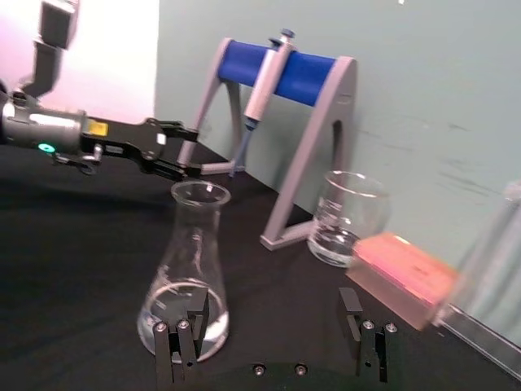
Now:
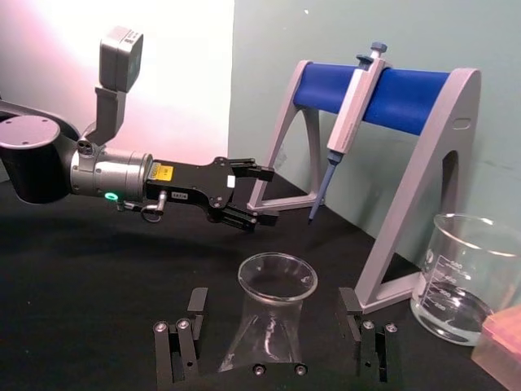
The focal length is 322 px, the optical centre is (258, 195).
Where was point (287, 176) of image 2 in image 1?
[212, 146]
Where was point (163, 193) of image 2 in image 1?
[98, 146]
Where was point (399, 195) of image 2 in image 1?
[299, 154]
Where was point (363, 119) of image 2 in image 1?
[274, 92]
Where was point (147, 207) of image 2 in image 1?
[83, 158]
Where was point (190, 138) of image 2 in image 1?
[113, 107]
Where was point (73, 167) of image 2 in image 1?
[7, 118]
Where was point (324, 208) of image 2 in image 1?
[244, 173]
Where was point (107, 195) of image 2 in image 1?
[42, 147]
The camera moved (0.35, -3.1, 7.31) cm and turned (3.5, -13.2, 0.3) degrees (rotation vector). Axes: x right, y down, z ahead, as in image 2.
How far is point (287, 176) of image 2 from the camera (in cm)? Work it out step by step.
Match in image 1: (212, 146)
Lens distortion: small
With the camera's turn undone = (212, 146) rotated by (-3.5, 13.2, -0.3) degrees = (286, 166)
Disparity in y = 166 - 176 = -10 px
Pixels from centre = 166 - 195 = -29 px
Depth = (focal length * move down - pixels from centre * move ahead) / disparity = (322 * (-3.1) - (-29) * 7.31) / (-10) = (-998.2 - (-211.99)) / (-10) = -786.21 / (-10) = 78.6 cm
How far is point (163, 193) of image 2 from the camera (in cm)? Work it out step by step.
Match in image 1: (98, 146)
Lens distortion: small
With the camera's turn undone = (98, 146) rotated by (-3.5, 13.2, -0.3) degrees = (183, 170)
Disparity in y = 170 - 193 = -23 px
Pixels from centre = 170 - 195 = -25 px
Depth = (focal length * move down - pixels from centre * move ahead) / disparity = (322 * (-3.1) - (-25) * 7.31) / (-23) = (-998.2 - (-182.75)) / (-23) = -815.45 / (-23) = 35.5 cm
